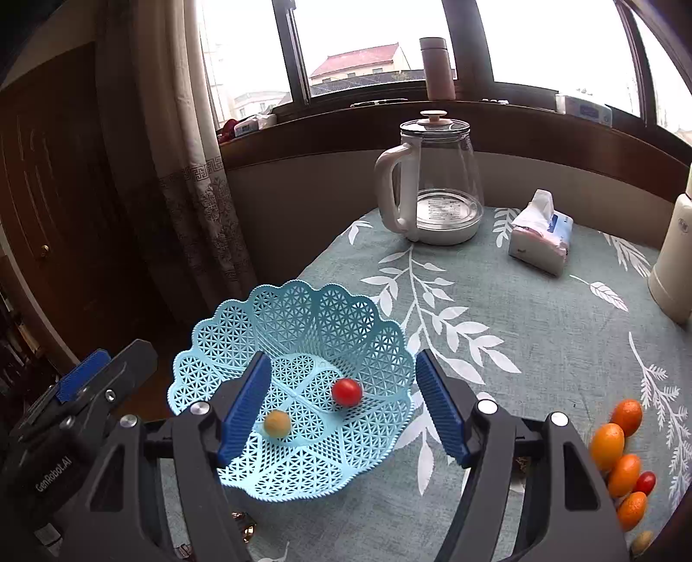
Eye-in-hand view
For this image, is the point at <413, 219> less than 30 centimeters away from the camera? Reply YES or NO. NO
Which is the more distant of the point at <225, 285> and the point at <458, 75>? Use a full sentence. Of the two, the point at <225, 285> and the point at <458, 75>, the farther is the point at <225, 285>.
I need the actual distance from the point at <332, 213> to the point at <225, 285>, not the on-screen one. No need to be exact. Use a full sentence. Between the point at <332, 213> and the point at <225, 285>, the distance is 64 centimeters.
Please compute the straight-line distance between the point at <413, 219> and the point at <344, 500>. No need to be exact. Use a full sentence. From the point at <413, 219> to the point at <344, 500> it is 37 centimeters.
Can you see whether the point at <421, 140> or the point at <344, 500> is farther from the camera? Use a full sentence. Of the pair the point at <421, 140> and the point at <344, 500>, the one farther out is the point at <421, 140>.
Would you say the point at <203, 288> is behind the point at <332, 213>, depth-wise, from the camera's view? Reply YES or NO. YES
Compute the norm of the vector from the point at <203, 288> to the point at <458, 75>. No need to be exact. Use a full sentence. A straight line from the point at <203, 288> to the point at <458, 75> would be 123 centimeters long.
